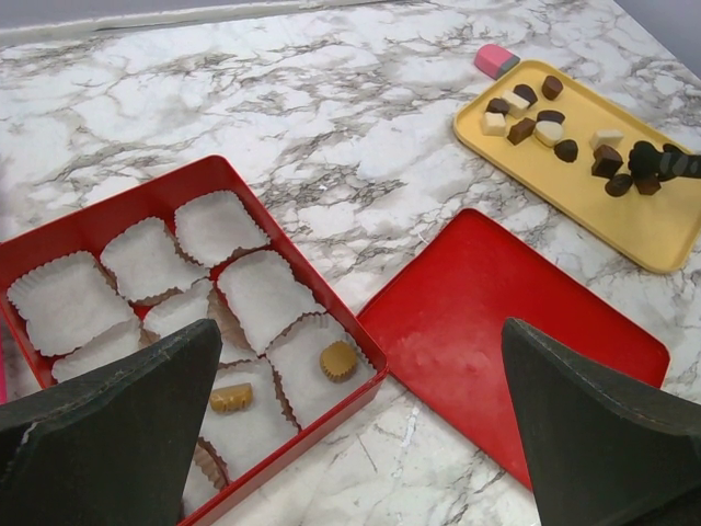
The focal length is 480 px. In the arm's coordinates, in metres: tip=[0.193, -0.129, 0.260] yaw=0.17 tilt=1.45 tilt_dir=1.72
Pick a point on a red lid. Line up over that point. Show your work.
Red lid: at (475, 282)
Spot straight below the gripper: (321, 473)
Offset right in the image ≈ 0.140 m
Offset up in the image ≈ 0.177 m
Image right, in the arm's axes = (cos(yaw), sin(yaw)) = (cos(0.17), sin(0.17)) = (0.986, 0.169)
Image up, in the arm's axes = (-sin(yaw), cos(yaw)) = (-0.169, 0.986)
Move = offset right × image right + offset up × image up = 0.140 × (0.986, 0.169) + 0.177 × (-0.169, 0.986) = (0.108, 0.198) m
Goal = tip + move = (0.193, -0.129) + (0.108, 0.198) = (0.301, 0.069) m
Distance to move = √(0.108² + 0.198²) = 0.226 m
Lined up to begin with (within 0.02 m)? 0.226 ≥ 0.02, so no
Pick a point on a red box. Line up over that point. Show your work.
Red box: at (89, 227)
Spot straight below the gripper: (321, 473)
Offset right in the image ≈ -0.203 m
Offset up in the image ≈ 0.176 m
Image right, in the arm's axes = (cos(yaw), sin(yaw)) = (cos(0.17), sin(0.17)) = (0.986, 0.169)
Image up, in the arm's axes = (-sin(yaw), cos(yaw)) = (-0.169, 0.986)
Move = offset right × image right + offset up × image up = -0.203 × (0.986, 0.169) + 0.176 × (-0.169, 0.986) = (-0.230, 0.139) m
Goal = tip + move = (0.193, -0.129) + (-0.230, 0.139) = (-0.037, 0.010) m
Distance to move = √((-0.230)² + 0.139²) = 0.269 m
Lined up to begin with (within 0.02 m)? 0.269 ≥ 0.02, so no
